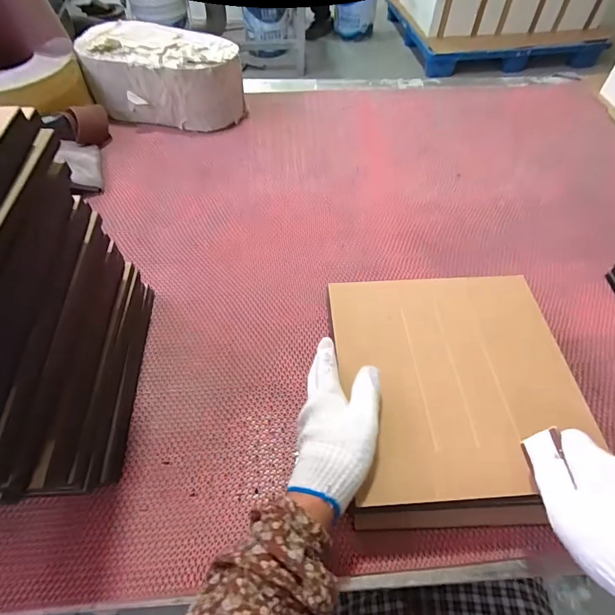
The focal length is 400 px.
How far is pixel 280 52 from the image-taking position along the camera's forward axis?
2.170 metres

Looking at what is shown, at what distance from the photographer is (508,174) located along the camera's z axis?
71.2 centimetres

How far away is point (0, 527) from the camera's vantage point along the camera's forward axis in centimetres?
39.9

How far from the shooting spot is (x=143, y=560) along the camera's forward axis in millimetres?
385

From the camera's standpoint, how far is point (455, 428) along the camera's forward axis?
388 mm

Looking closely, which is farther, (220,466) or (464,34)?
(464,34)

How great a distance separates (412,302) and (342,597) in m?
0.333

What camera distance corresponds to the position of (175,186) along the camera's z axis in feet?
2.154

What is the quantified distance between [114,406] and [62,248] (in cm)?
18.5

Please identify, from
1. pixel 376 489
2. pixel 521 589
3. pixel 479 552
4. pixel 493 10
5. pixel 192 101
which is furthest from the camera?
pixel 493 10

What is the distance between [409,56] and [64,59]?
81.84 inches

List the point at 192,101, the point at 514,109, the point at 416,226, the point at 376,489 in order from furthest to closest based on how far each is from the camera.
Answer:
1. the point at 514,109
2. the point at 192,101
3. the point at 416,226
4. the point at 376,489

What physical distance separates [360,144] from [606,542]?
0.686 meters

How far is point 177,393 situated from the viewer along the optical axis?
480 mm

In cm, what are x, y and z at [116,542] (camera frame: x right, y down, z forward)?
(-18.5, 22.8, 38.9)

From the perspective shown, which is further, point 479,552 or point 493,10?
point 493,10

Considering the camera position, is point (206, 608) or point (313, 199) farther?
point (313, 199)

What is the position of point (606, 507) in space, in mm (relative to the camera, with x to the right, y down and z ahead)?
(215, 144, 289)

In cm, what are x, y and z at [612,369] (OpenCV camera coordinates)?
(38.3, 7.8, 50.4)

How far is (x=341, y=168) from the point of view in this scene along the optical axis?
0.723 metres

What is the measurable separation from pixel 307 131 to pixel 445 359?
1.829ft

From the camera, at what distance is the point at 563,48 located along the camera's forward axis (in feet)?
6.900

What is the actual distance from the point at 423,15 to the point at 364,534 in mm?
2737
